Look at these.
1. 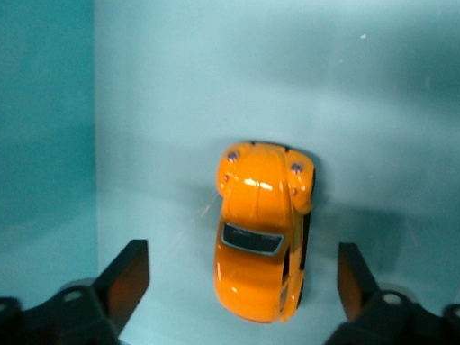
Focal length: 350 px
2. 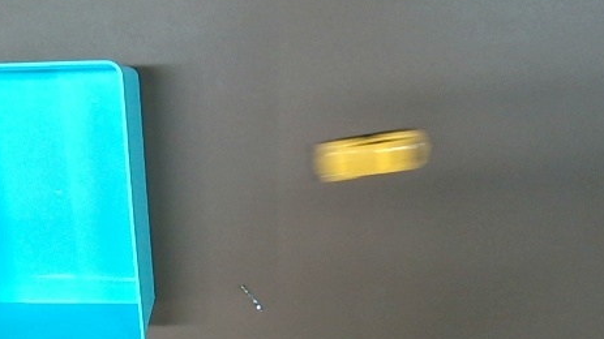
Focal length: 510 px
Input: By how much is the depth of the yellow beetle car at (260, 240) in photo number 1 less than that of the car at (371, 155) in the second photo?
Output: 0.393 metres
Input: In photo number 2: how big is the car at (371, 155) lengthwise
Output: approximately 0.129 metres
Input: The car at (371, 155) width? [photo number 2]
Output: approximately 0.045 metres
